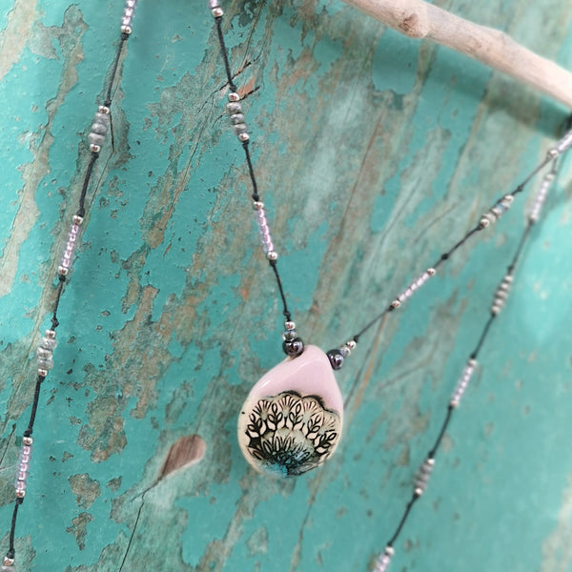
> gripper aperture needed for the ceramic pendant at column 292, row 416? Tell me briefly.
Probably around 0.023 metres.
